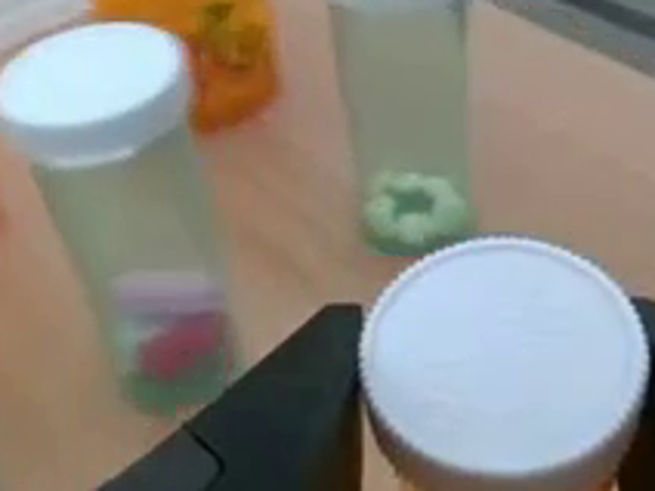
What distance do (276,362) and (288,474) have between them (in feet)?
0.06

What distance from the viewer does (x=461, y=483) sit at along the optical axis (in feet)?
0.29

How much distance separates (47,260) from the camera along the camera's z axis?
0.21m

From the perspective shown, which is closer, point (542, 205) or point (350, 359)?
point (350, 359)

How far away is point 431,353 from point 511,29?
176 mm

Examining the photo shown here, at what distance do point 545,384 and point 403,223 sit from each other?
0.350 ft

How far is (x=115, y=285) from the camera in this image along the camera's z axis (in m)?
0.16

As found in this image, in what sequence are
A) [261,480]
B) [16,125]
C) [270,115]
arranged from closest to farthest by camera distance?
[261,480]
[16,125]
[270,115]

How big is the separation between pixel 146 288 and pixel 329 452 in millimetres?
84

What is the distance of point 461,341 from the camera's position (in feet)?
0.31

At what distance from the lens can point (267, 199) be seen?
21.4 cm

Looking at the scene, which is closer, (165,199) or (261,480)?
(261,480)

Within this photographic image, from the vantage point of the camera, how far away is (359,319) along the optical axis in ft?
0.33

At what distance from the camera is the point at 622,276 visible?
0.608 feet

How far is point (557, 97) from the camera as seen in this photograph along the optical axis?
229 millimetres

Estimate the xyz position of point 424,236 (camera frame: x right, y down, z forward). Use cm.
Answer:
(1.9, -0.2, 19.5)

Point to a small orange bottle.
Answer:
[505,464]

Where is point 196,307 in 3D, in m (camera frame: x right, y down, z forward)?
(-0.021, 0.010, 0.167)
